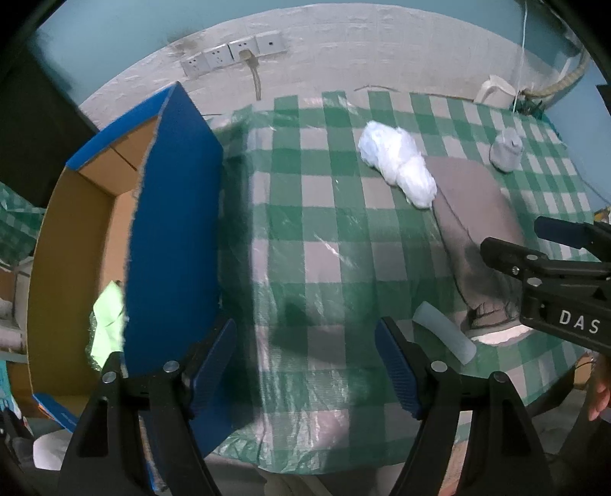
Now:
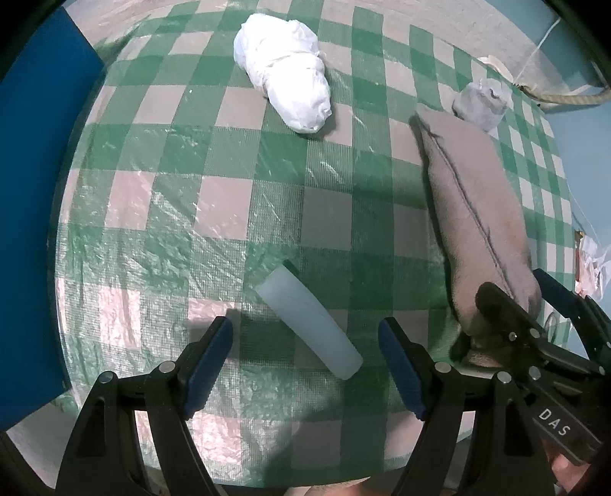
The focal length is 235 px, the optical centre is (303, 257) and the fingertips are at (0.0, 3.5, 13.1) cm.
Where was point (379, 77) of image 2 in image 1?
[443, 152]
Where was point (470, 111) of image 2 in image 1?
[502, 160]
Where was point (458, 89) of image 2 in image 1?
[489, 142]
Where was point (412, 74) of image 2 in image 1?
[460, 142]
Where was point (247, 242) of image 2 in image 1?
[408, 280]
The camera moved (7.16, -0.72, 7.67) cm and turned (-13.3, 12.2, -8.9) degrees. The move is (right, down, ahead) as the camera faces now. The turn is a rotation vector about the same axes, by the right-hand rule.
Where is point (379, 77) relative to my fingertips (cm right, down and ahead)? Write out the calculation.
In image 1: (443, 152)
Lens distortion: too large to triangulate
Estimated depth ≈ 12.7 cm
Right of the camera ≈ 5.5 cm
Down from the camera ≈ -13.1 cm
Offset = (right, down, depth) − fingertips = (5.5, -13.1, 12.7) − (0.0, 3.5, 13.1) = (5.5, -16.6, -0.4) cm
Would closing now pinch that exact spot? no
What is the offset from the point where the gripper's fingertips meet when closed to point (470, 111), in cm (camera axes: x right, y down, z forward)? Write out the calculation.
In image 1: (502, 160)
Lens distortion: too large to triangulate
Estimated depth ≈ 12.4 cm
Right of the camera ≈ 13.3 cm
Down from the camera ≈ -11.7 cm
Offset = (right, down, depth) − fingertips = (13.3, -11.7, 12.4) − (0.0, 3.5, 13.1) = (13.3, -15.2, -0.7) cm
Would closing now pinch that exact spot? no
